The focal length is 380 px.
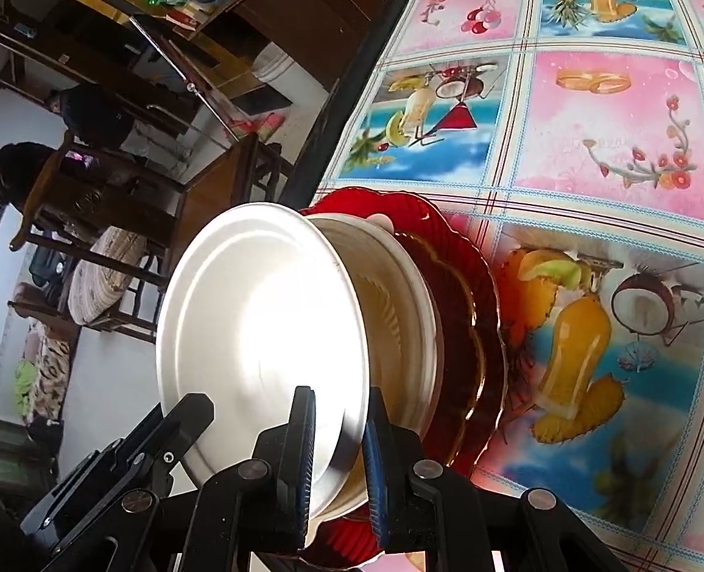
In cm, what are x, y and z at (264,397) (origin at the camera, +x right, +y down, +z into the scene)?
(-3.9, 5.0, 16.1)

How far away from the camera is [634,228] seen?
14.7 centimetres

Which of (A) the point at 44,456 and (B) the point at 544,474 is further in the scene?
(A) the point at 44,456

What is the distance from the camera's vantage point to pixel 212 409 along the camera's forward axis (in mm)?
157

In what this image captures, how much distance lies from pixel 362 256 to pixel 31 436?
476.4cm

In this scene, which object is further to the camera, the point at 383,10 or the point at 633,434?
the point at 383,10

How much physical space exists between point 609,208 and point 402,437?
16.0cm

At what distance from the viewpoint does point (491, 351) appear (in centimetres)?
14.1

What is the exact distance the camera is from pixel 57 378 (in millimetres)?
3080

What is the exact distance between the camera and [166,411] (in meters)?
0.156

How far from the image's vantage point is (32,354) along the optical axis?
3.225 m

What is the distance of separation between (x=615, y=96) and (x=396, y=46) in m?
0.222

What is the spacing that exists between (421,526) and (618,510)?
0.120 meters

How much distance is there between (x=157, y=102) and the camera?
9.480ft

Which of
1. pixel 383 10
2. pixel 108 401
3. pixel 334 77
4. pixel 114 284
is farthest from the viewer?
pixel 108 401

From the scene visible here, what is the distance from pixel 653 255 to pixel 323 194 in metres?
0.238

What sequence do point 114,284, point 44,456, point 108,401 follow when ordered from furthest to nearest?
1. point 44,456
2. point 108,401
3. point 114,284

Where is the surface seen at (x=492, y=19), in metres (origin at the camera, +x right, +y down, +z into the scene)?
(0.126, -0.236, 0.252)

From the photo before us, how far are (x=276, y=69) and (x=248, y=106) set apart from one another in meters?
0.568

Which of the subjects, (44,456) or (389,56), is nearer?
(389,56)

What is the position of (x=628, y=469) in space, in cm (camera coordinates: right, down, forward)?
(12.0, 7.6, 11.4)

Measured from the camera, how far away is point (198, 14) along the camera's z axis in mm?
1316

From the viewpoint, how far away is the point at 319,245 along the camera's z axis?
11.3cm
